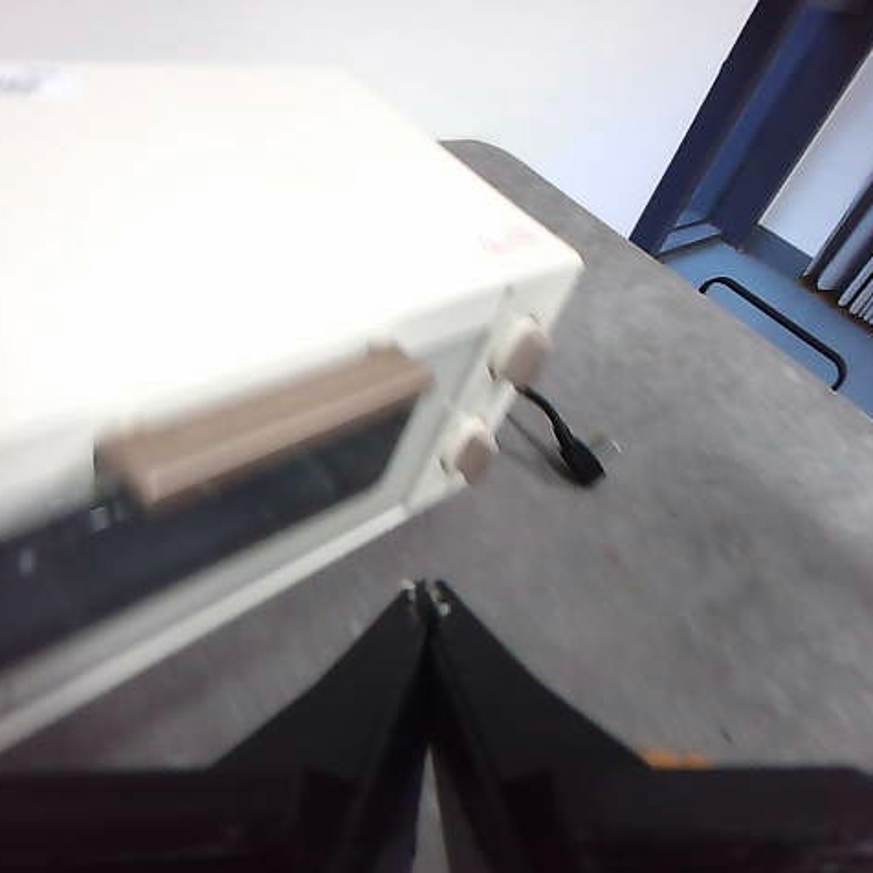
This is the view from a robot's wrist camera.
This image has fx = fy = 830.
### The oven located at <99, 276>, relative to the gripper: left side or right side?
The oven located at <99, 276>? left.

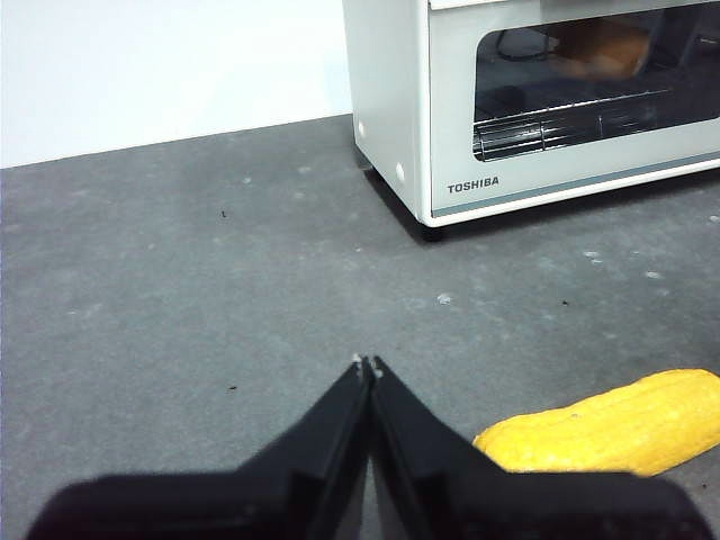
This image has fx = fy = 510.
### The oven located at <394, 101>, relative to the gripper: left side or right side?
The oven located at <394, 101>? right.

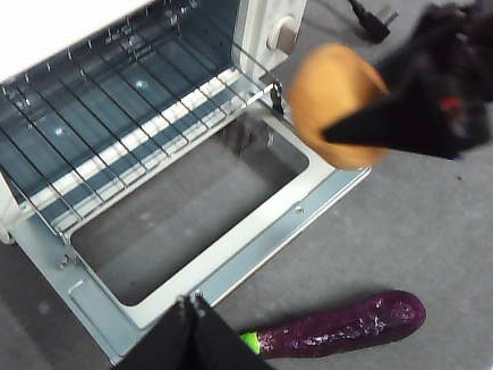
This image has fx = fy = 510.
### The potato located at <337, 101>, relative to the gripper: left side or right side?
The potato located at <337, 101>? right.

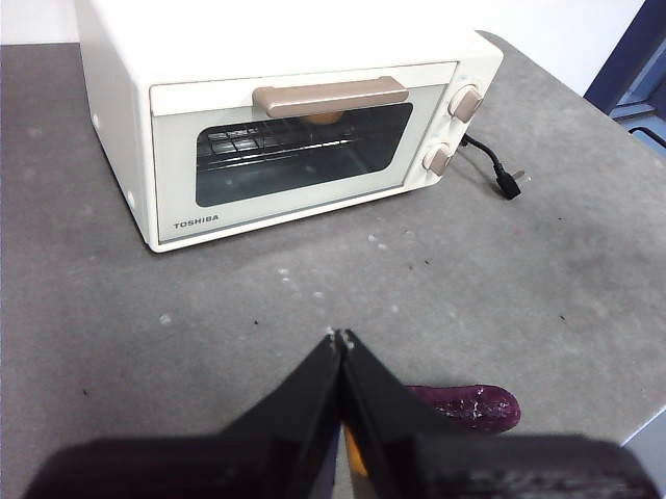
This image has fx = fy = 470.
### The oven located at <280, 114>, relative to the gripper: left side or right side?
The oven located at <280, 114>? left.

